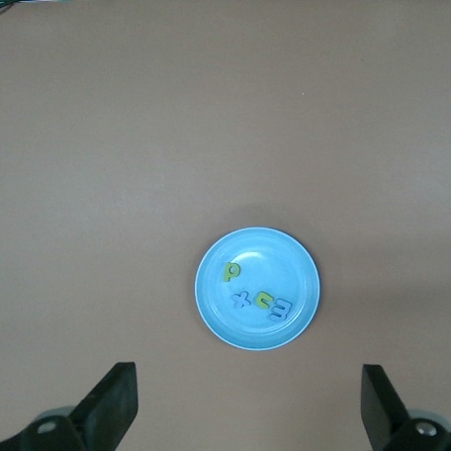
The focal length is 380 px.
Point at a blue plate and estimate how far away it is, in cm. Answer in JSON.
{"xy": [296, 263], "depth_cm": 62.8}
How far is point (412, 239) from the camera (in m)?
0.64
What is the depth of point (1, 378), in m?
0.64
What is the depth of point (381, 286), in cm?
63.9
